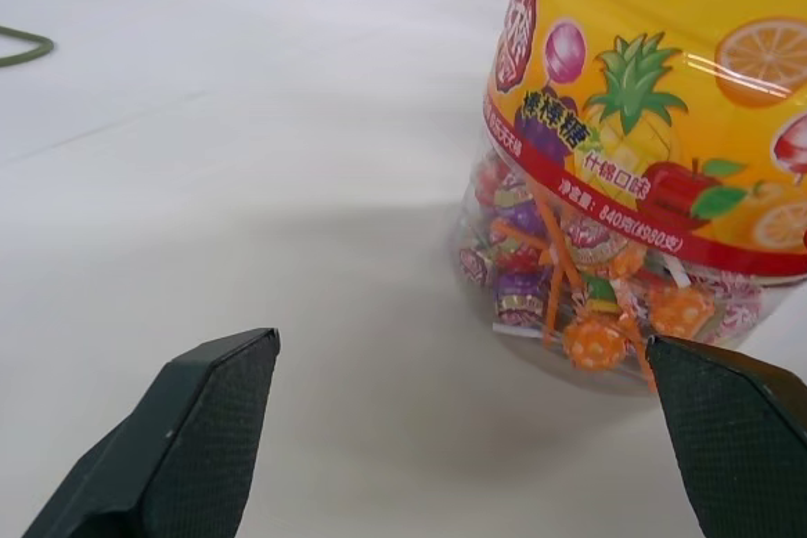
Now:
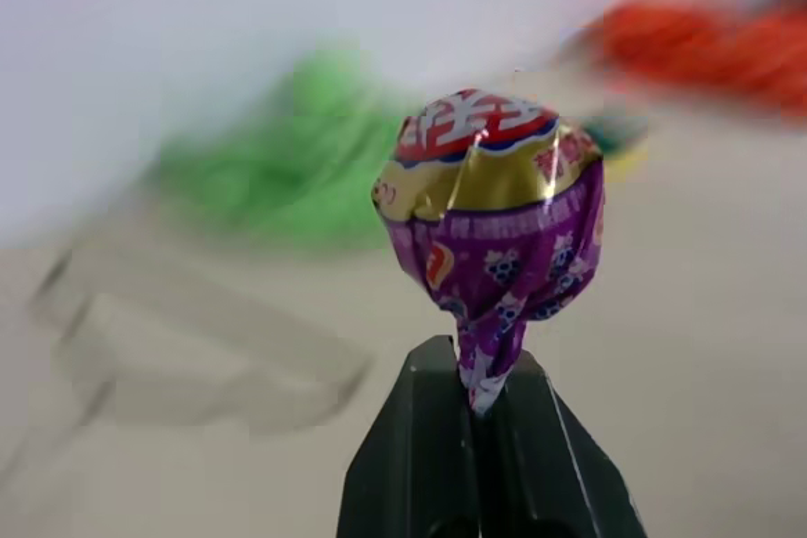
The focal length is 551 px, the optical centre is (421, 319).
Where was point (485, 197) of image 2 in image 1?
moved
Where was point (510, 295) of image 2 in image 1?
moved
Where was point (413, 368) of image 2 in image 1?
on the gripper
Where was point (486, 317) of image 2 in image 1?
moved
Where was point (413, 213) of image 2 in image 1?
moved
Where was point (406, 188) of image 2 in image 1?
moved
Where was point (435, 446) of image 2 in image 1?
on the gripper
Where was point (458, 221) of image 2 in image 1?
moved
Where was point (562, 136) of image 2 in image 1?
moved
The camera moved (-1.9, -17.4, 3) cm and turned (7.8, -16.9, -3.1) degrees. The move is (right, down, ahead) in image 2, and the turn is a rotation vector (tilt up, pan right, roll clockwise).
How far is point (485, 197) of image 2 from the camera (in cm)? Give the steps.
In image 1: it moved, so can't triangulate
Estimated depth ~ 6.6 cm
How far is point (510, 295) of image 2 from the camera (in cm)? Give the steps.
In image 1: it moved, so can't triangulate
Estimated depth ~ 6.8 cm
